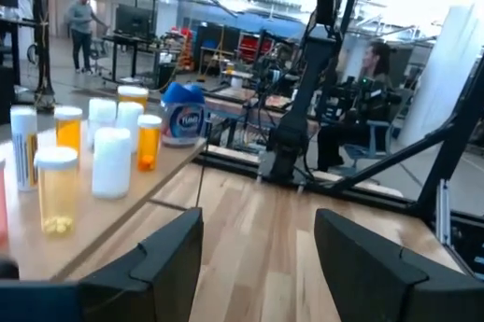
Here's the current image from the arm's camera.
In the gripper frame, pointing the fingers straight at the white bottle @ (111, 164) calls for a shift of 0.12 metres to the left and 0.03 metres down.
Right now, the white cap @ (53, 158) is 0.16 metres from the gripper tips.
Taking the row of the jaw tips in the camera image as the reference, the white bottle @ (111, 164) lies above it.
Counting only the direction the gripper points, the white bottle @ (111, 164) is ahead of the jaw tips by 0.16 metres.
